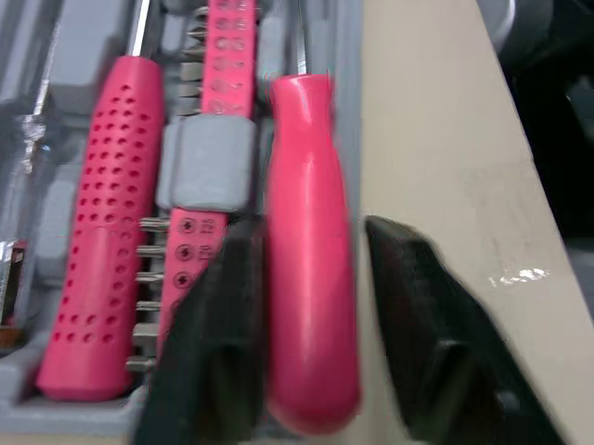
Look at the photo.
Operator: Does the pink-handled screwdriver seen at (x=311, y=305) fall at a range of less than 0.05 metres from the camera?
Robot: No.
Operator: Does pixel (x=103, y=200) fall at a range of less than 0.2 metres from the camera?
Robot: Yes.
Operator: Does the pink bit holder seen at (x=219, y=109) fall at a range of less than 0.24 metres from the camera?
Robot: Yes.
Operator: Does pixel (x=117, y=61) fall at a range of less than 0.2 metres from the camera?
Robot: Yes.
